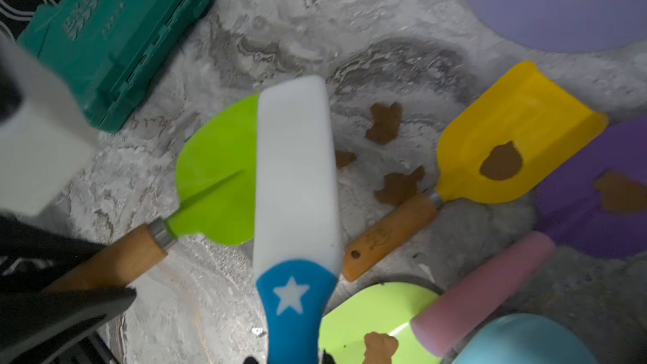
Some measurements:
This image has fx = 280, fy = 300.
Give the true size of the pink handle along its longest axis. I need it in cm.
10.4 centimetres
